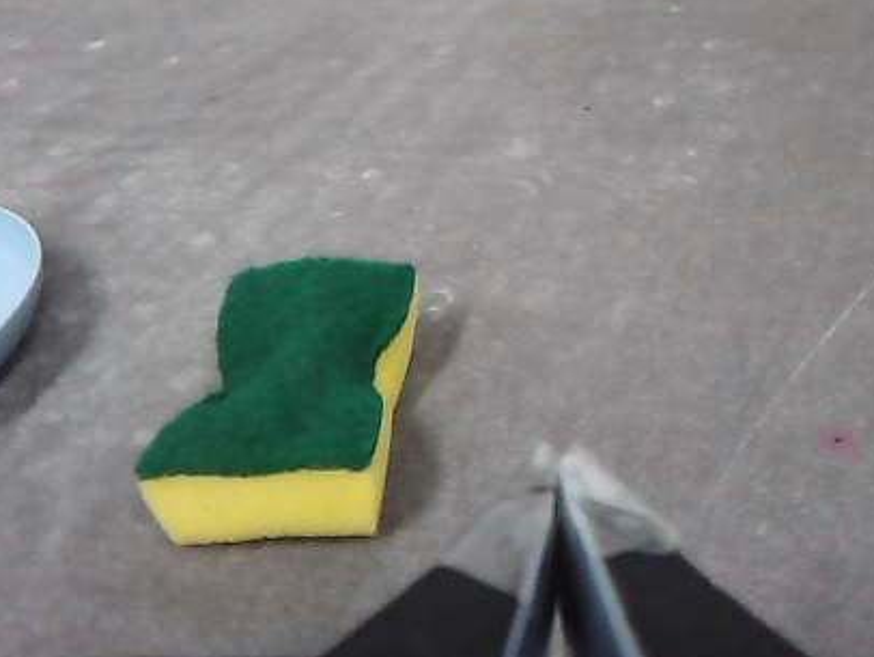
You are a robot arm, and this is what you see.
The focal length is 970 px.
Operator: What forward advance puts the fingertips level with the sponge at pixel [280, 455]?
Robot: Roughly 12.0 centimeters.
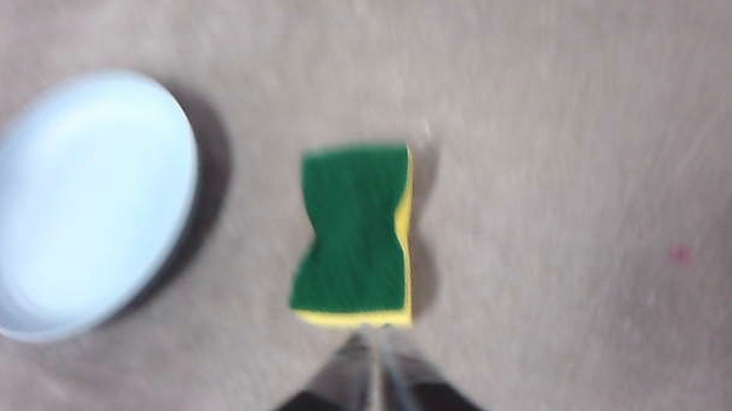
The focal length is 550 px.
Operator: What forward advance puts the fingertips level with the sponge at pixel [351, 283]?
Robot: Roughly 14.9 centimeters.
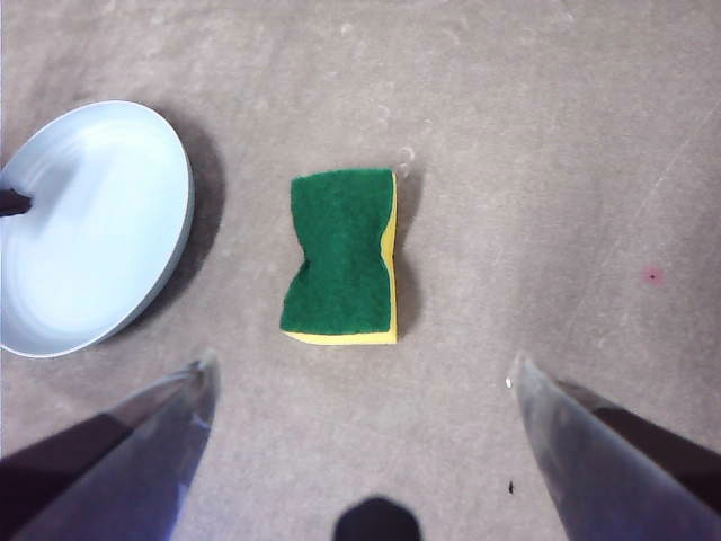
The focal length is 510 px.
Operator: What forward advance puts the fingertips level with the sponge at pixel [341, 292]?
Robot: Roughly 14.7 centimeters.
